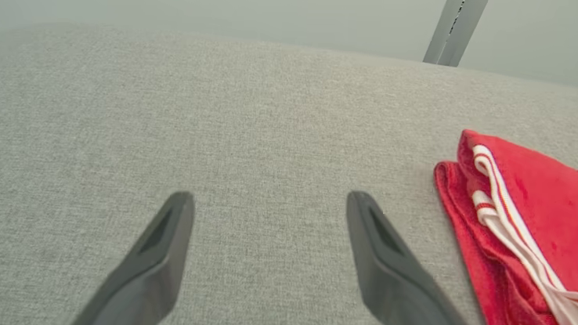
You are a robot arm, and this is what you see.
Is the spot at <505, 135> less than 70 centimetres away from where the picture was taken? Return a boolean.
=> true
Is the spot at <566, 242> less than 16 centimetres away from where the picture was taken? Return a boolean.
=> false
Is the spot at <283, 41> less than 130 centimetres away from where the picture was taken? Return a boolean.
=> true
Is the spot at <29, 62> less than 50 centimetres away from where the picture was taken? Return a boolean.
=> true
